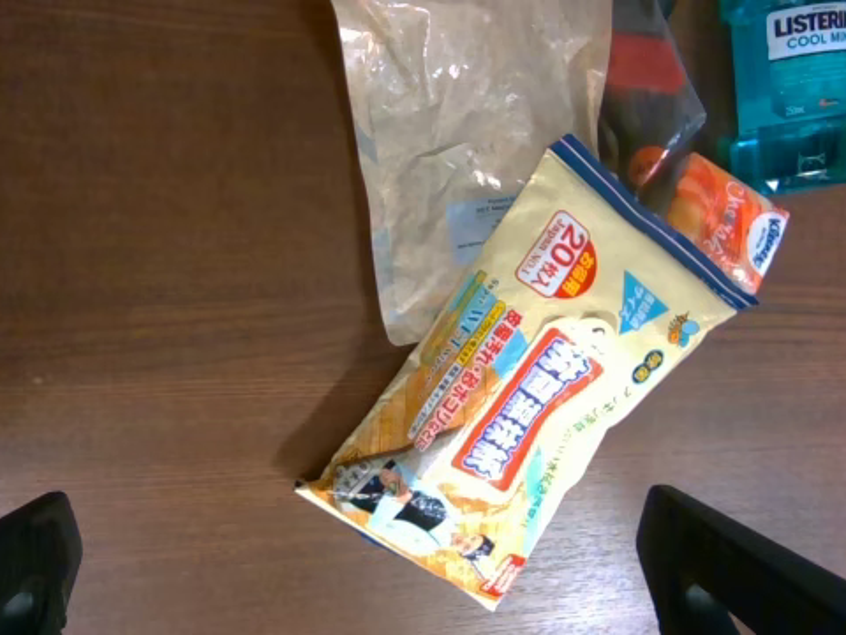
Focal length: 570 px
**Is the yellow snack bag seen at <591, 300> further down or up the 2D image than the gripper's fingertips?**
up

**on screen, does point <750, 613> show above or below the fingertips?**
below

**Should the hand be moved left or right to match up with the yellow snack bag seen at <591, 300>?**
right

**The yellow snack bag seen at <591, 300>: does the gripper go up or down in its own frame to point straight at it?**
down

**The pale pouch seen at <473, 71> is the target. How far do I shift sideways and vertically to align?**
right 55 millimeters; up 58 millimeters

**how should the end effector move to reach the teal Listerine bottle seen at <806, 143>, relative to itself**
right 244 millimeters; up 22 millimeters; forward 251 millimeters

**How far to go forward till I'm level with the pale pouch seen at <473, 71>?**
239 millimeters

